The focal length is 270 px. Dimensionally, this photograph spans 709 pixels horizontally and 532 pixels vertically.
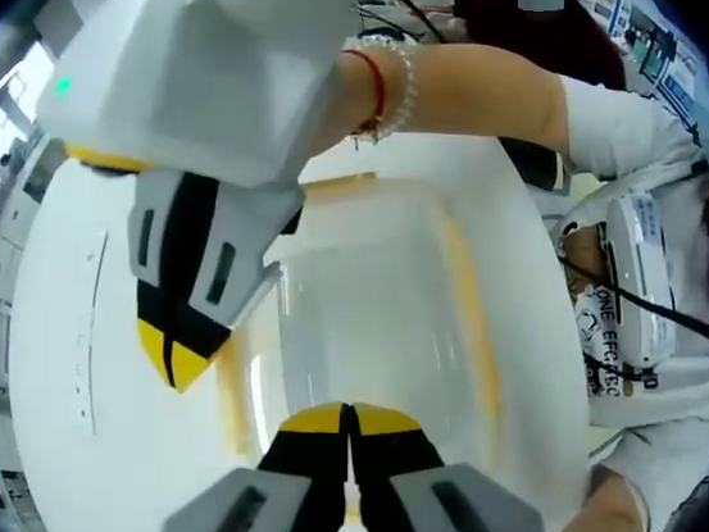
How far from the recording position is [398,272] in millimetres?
230

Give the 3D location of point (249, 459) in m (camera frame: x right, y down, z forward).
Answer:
(-0.088, 0.164, 0.173)

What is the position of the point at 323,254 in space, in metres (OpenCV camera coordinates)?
(-0.027, -0.010, 0.241)

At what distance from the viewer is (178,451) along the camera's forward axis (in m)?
0.173

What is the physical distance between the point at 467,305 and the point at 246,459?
9.12 inches

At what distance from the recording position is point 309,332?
0.215 metres

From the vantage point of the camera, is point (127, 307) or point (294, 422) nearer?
point (294, 422)

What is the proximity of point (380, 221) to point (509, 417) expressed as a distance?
0.213m

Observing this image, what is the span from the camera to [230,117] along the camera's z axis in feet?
0.151

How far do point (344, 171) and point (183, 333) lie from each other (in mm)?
229

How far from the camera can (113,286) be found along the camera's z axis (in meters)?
0.248

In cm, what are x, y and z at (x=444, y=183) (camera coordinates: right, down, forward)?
(9.4, -8.6, 26.3)

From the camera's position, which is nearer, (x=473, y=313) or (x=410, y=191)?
(x=473, y=313)

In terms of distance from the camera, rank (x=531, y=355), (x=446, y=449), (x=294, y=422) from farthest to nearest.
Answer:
(x=531, y=355) > (x=446, y=449) > (x=294, y=422)

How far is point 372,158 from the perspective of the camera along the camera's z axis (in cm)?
28.2

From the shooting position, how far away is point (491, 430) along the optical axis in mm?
171

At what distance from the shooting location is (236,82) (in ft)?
0.143

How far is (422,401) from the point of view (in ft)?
0.614

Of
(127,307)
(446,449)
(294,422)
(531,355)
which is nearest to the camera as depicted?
(294,422)

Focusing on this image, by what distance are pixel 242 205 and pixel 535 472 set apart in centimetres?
29.6

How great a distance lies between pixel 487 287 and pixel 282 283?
182 mm

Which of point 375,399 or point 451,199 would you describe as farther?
point 451,199

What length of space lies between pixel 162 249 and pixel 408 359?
183 millimetres
